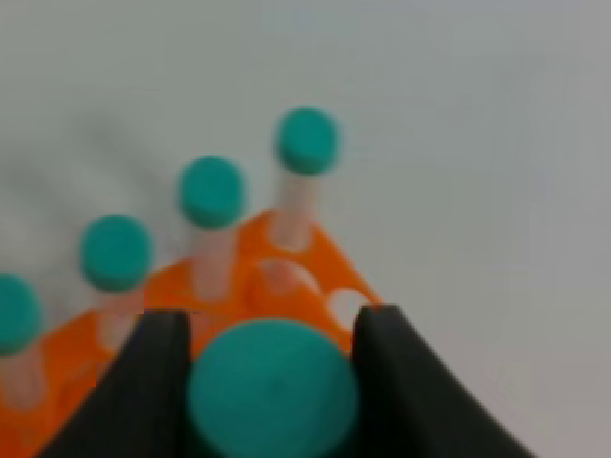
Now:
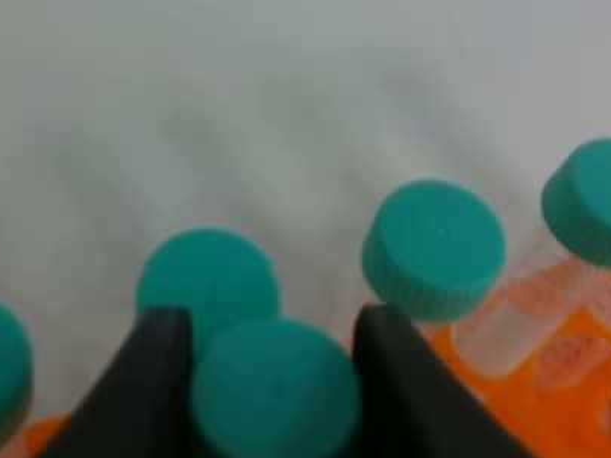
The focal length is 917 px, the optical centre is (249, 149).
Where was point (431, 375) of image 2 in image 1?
on the gripper
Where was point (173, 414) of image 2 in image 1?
on the gripper
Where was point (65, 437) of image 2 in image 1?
on the gripper
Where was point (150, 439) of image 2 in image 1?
on the gripper
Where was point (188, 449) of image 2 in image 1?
on the gripper
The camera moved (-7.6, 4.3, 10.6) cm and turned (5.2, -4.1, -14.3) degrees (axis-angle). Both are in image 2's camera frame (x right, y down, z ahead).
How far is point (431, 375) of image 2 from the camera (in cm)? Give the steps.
In image 1: it moves with the camera, so can't triangulate
Estimated depth ~ 10.1 cm
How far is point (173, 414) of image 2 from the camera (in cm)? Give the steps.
In image 1: it moves with the camera, so can't triangulate
Estimated depth ~ 9.8 cm
